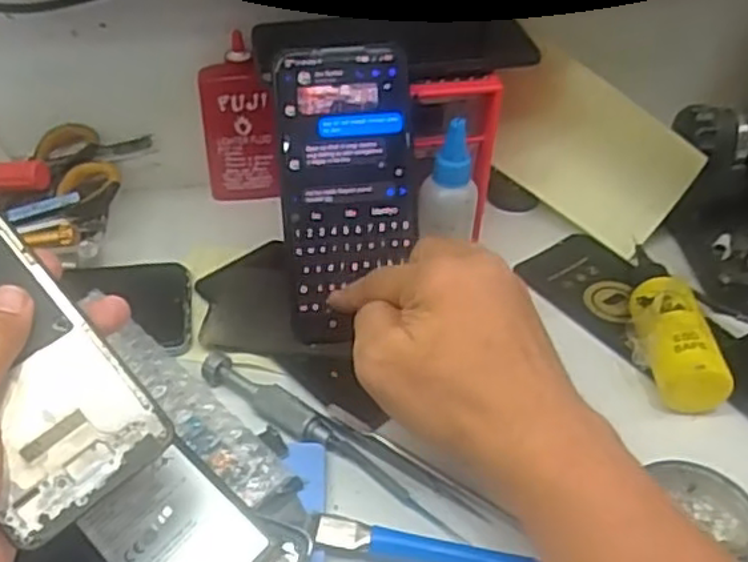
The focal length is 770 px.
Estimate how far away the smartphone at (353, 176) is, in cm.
44.6
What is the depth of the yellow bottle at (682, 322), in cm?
45.5
